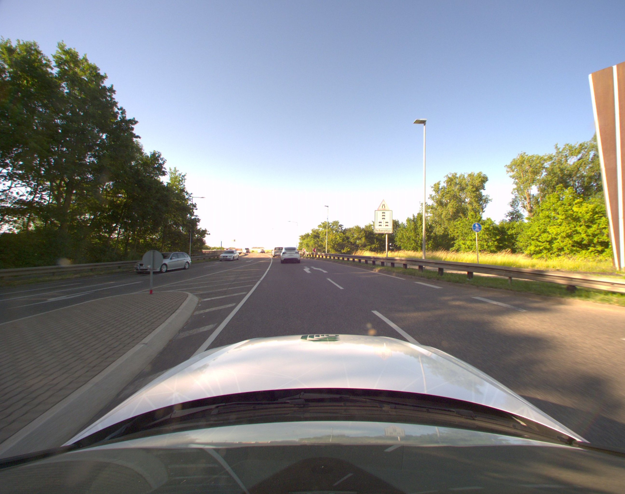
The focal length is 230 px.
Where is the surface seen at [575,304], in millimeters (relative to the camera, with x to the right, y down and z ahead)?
(6098, 1354, 5506)

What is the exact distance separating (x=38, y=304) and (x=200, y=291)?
4114 millimetres

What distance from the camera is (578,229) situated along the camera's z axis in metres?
35.2

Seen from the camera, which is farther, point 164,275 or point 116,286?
point 164,275

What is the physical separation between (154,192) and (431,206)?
7155 cm

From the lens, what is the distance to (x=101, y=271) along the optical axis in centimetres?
1521

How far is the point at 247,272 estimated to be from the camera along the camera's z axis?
15.0 metres

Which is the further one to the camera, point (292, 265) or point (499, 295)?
point (292, 265)

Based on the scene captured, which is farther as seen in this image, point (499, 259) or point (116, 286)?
point (499, 259)

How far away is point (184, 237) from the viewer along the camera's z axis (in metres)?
37.0

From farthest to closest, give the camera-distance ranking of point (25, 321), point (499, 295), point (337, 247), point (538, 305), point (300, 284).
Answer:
point (337, 247) > point (300, 284) > point (499, 295) > point (538, 305) > point (25, 321)

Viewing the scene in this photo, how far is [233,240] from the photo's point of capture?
49.1 metres

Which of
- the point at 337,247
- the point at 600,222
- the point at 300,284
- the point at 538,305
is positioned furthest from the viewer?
the point at 337,247

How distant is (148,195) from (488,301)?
70.2 ft

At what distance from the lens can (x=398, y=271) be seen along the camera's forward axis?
1169 centimetres

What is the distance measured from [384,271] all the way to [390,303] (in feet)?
23.0

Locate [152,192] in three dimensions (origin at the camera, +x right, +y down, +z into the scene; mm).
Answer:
(-12316, -3907, 17481)

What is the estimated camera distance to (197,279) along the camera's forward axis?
39.0ft

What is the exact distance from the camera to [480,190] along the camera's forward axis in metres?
61.0

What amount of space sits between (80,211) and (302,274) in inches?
807

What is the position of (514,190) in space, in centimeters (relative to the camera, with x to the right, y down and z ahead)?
(5236, -1436, 6199)

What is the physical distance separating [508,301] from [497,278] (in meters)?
3.47

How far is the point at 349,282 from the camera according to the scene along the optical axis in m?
9.97
